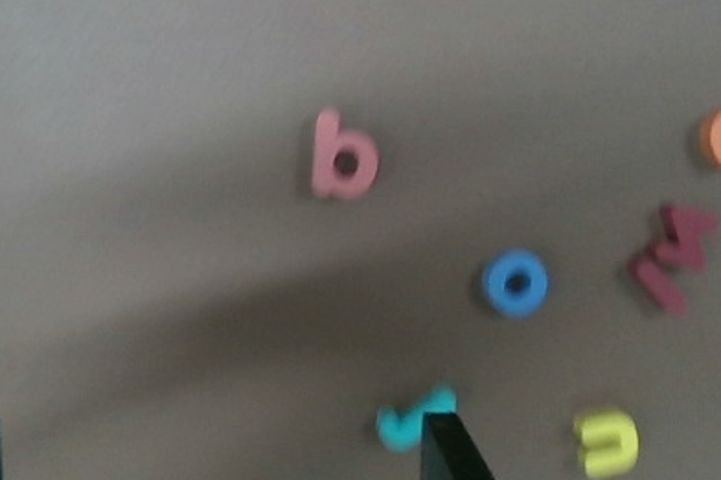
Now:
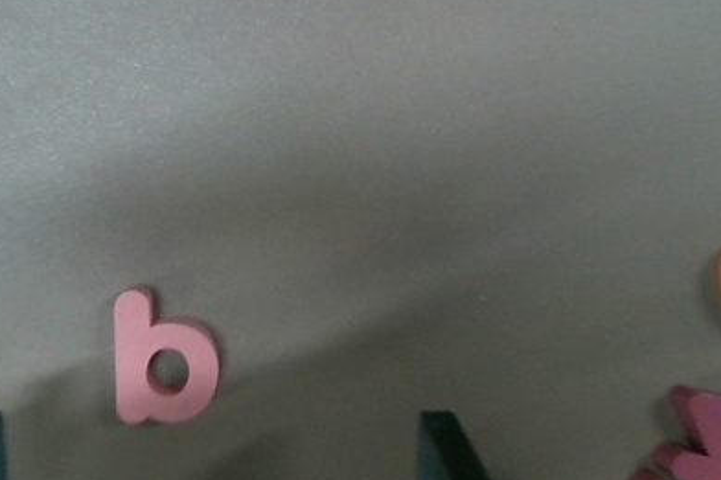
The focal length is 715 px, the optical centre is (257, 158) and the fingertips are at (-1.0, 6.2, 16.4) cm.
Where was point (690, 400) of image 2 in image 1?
[672, 212]
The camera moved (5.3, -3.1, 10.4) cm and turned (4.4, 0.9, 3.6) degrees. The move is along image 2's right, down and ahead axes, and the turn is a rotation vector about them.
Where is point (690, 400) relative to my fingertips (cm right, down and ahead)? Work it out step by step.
In image 1: (672, 212)
Lens distortion: small
With the camera's turn undone = (672, 212) rotated by (-4.4, -0.9, -3.6) degrees = (664, 241)
Disparity in y = 241 - 400 = -159 px
Pixels from centre = 241 - 158 = 83 px
Depth = (focal length × move down - pixels from centre × move ahead) / disparity = (715 × (-3.1) - 83 × 10.4) / (-159) = (-2216.5 - 863.2) / (-159) = -3079.7 / (-159) = 19.4 cm
Right of the camera ≈ 11.9 cm
Down from the camera ≈ 6.6 cm
From the fingertips = (right, down, depth) - fingertips = (11.9, 6.6, 19.4) - (-1.0, 6.2, 16.4) = (12.9, 0.4, 3.0) cm
Between the fingers? no
